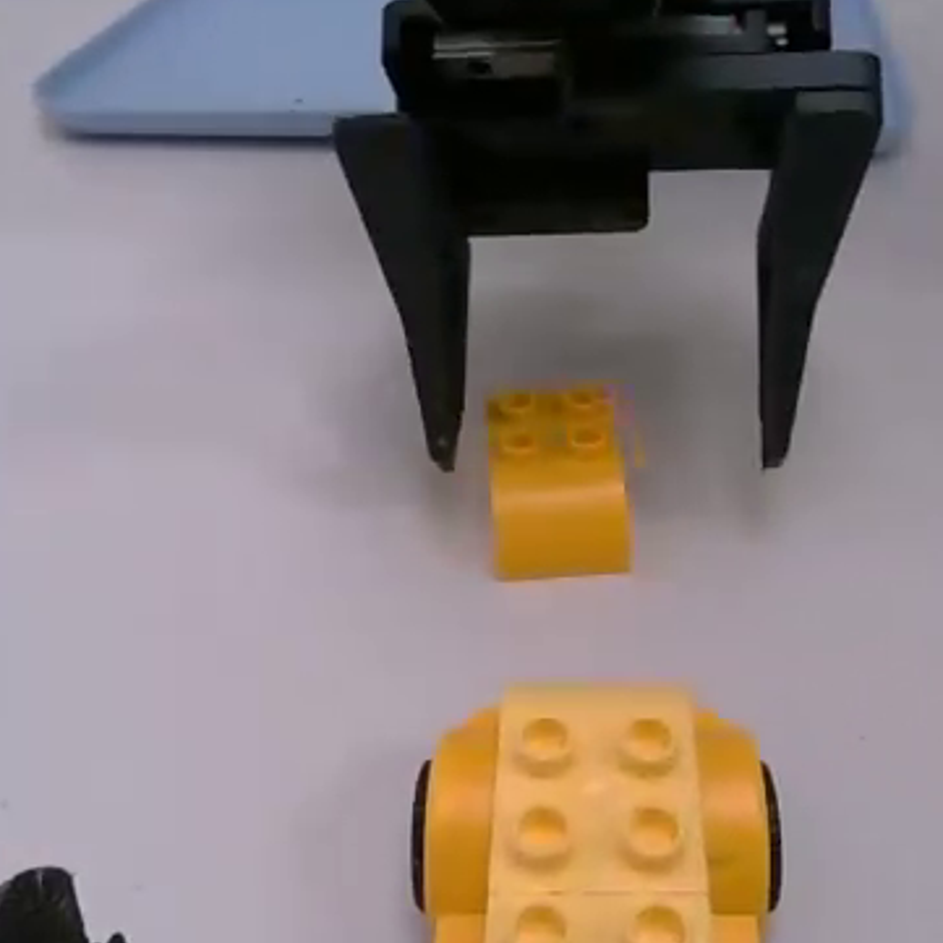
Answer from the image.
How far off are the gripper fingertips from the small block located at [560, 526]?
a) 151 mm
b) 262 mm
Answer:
a)
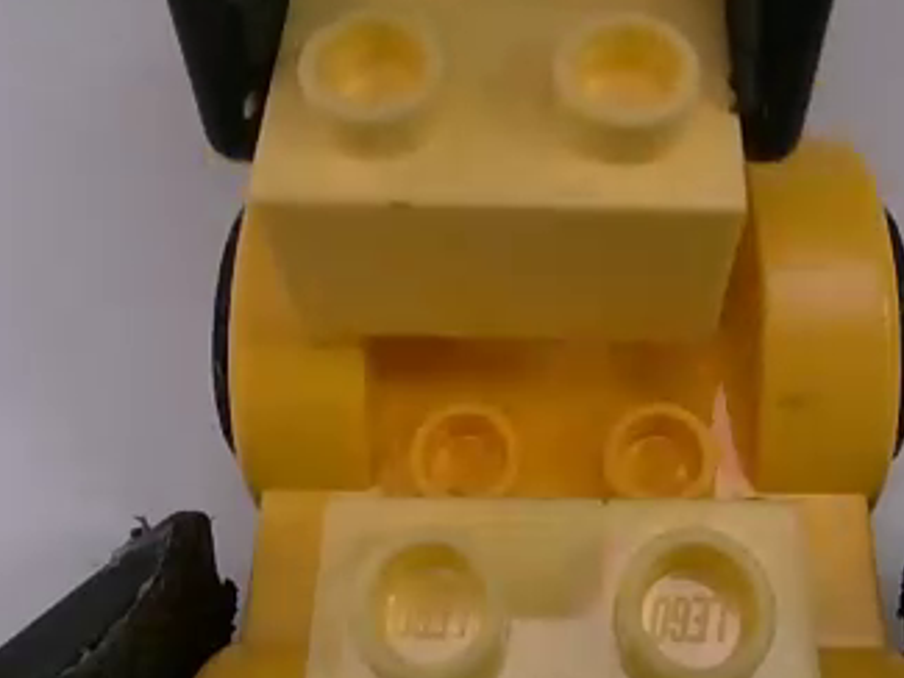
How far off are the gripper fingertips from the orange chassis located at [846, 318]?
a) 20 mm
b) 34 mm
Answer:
b)
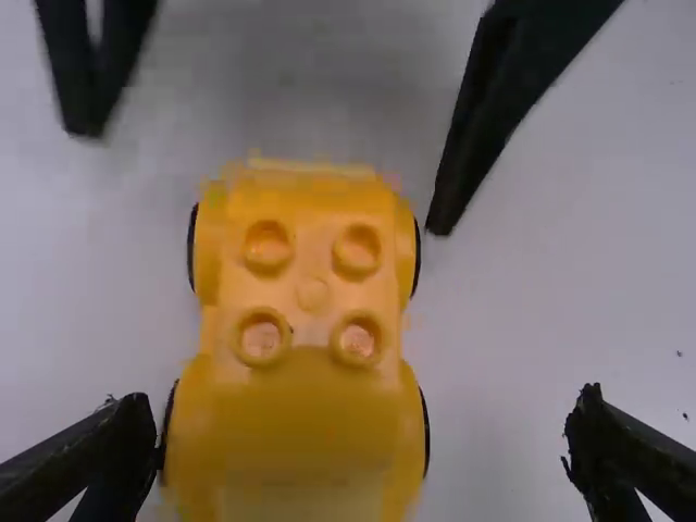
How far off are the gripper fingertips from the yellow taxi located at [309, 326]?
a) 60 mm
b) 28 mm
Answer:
b)
